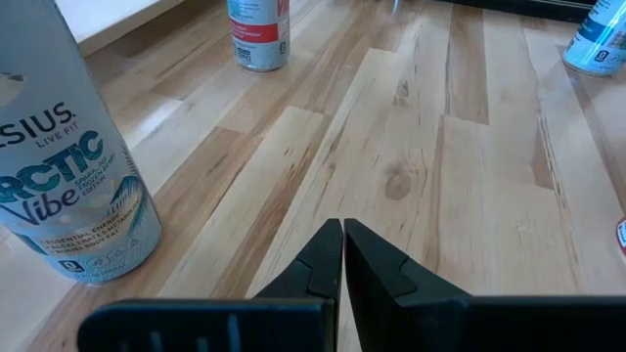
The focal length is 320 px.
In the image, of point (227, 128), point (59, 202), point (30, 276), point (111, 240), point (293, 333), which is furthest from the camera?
point (227, 128)

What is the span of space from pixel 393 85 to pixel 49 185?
0.29 metres

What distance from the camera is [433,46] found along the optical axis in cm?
38.3

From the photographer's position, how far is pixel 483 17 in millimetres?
453

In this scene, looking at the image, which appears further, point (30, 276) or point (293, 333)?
point (30, 276)

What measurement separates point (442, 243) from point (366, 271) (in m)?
0.14

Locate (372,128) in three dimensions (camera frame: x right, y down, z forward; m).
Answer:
(0.049, -0.043, 0.270)

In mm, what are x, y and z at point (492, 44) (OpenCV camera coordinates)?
(223, -169, 395)

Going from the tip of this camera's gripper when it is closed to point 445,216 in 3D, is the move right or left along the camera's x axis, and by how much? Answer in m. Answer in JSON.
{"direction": "right", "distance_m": 0.077}

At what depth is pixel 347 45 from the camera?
37.2cm

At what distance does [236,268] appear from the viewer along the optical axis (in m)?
0.18

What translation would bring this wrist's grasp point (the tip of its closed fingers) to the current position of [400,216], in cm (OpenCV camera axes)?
(4.6, 0.6, 10.0)

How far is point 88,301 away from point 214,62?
0.828 ft

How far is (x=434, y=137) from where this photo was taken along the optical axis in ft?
0.87

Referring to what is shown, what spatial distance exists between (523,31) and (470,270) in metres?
0.40

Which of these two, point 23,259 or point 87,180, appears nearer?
point 87,180

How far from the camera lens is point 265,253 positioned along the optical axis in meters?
0.19

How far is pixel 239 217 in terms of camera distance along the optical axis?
0.20 meters

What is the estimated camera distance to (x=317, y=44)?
1.214 ft

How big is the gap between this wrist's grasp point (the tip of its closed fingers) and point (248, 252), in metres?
0.10

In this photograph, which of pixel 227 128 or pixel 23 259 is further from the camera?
pixel 227 128

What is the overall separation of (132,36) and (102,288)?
12.18 inches

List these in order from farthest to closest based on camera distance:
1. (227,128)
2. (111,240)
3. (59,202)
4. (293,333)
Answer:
1. (227,128)
2. (111,240)
3. (59,202)
4. (293,333)

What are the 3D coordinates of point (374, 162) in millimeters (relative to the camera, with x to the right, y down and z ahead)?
(45, -12, 243)

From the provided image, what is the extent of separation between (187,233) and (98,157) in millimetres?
80

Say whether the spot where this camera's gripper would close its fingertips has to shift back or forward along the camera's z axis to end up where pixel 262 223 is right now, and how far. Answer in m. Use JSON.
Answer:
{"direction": "forward", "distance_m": 0.091}

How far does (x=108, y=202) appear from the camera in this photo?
138 mm
